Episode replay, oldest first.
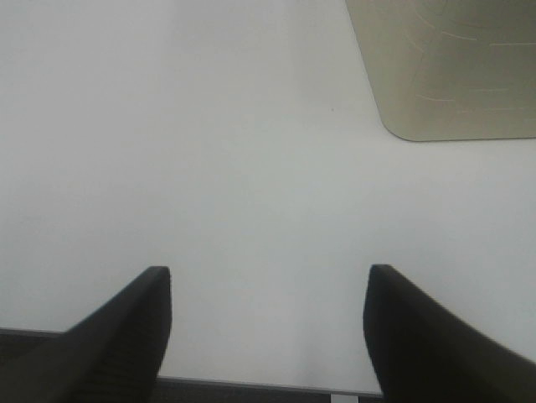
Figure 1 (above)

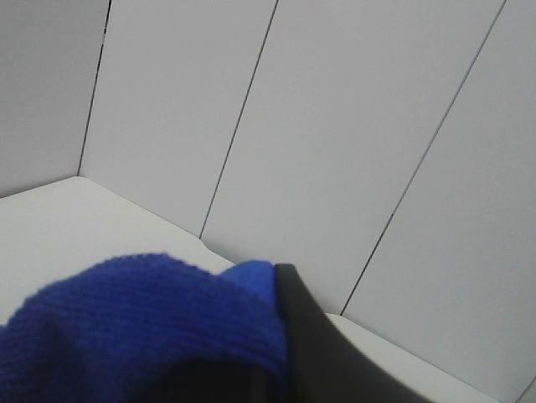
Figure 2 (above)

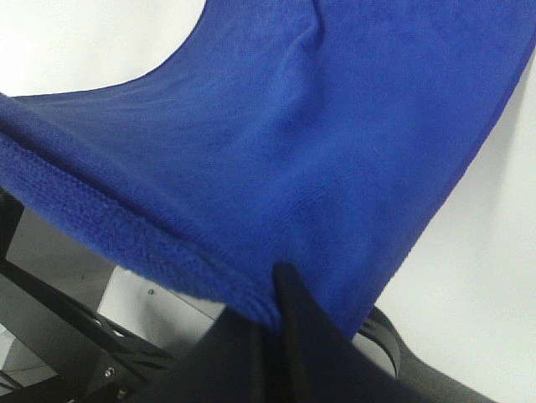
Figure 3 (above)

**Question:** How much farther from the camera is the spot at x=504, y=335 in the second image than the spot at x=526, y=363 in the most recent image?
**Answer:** 482 millimetres.

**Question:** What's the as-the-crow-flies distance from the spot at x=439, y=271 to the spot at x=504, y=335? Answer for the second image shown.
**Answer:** 175 millimetres.

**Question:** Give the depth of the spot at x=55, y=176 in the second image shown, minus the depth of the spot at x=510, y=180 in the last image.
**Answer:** 702 millimetres.

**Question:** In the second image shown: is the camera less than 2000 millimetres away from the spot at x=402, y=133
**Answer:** Yes.

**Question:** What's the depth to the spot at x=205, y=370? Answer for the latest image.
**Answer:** 68 millimetres.

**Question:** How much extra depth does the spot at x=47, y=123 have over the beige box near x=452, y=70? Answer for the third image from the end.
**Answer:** 79 millimetres.

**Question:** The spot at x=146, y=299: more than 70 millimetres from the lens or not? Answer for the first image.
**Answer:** Yes.

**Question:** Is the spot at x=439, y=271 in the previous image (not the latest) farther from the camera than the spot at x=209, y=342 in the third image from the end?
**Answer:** Yes.

